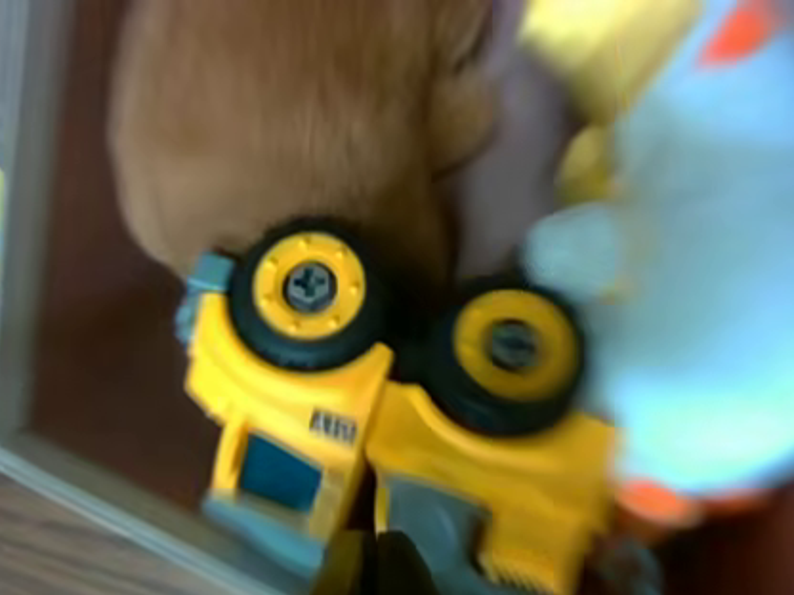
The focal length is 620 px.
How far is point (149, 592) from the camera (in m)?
0.28
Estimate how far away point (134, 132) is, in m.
0.14
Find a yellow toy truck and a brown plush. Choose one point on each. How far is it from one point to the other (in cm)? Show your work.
Yellow toy truck: pixel (460, 426), depth ≈ 12.2 cm
Brown plush: pixel (300, 105), depth ≈ 13.3 cm
Gap across the image ≈ 7.5 cm
Depth gap = 13.3 − 12.2 = 1.1 cm
Distance = √(gap across the image² + depth gap²) = √(7.5² + 1.1²) = 7.6 cm
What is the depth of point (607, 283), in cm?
12.4
